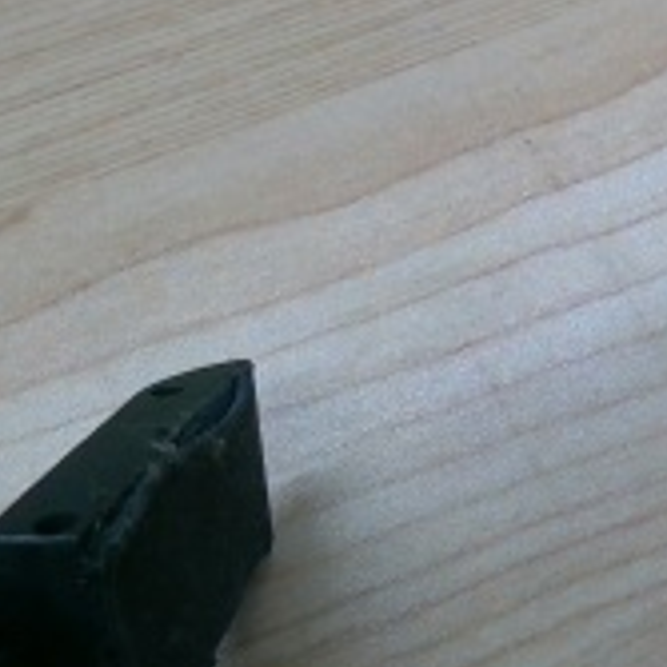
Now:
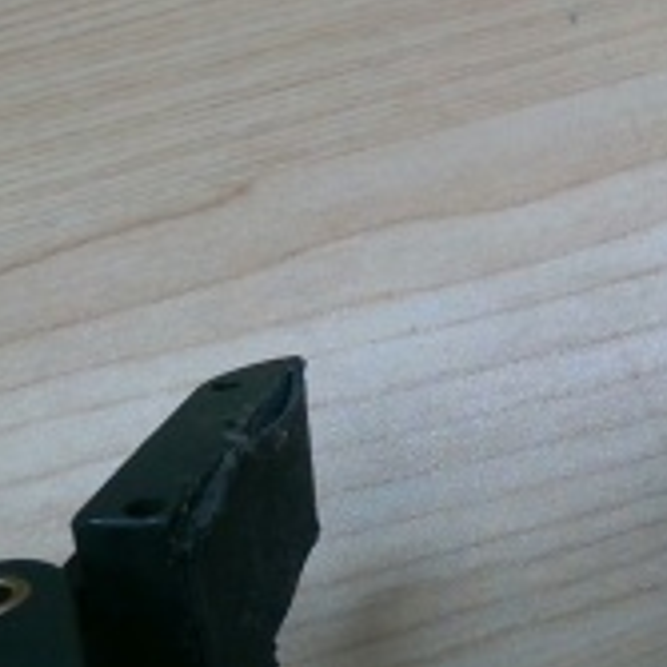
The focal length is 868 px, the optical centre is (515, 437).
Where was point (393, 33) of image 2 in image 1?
[189, 19]
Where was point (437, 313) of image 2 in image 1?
[259, 339]
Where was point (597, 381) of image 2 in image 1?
[451, 399]
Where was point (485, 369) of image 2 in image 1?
[320, 399]
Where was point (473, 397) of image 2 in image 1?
[308, 434]
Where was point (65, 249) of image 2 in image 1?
out of view
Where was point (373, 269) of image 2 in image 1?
[181, 295]
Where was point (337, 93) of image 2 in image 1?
[127, 93]
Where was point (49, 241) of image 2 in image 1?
out of view
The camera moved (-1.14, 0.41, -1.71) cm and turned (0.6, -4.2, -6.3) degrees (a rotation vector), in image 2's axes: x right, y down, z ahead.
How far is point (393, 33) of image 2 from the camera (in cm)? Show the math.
Same point in image 1: (189, 19)
Lens distortion: small
Without the rotation = (189, 19) rotated by (-0.6, 4.2, 6.3) degrees = (307, 10)
Parallax in x = 307 - 393 = -86 px
Pixels from centre = 307 - 515 = -208 px
Depth = (focal length × move right - pixels from centre × move ahead) / parallax = (868 × (-1.14) - (-208) × (-1.71)) / (-86) = (-989.52 - 355.68) / (-86) = -1345.2 / (-86) = 15.6 cm
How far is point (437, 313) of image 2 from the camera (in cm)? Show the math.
Same point in image 1: (259, 339)
Lens distortion: small
Without the rotation = (259, 339) rotated by (-0.6, 4.2, 6.3) degrees = (338, 326)
Parallax in x = 338 - 437 = -99 px
Pixels from centre = 338 - 515 = -177 px
Depth = (focal length × move right - pixels from centre × move ahead) / parallax = (868 × (-1.14) - (-177) × (-1.71)) / (-99) = (-989.52 - 302.67) / (-99) = -1292.19 / (-99) = 13.1 cm
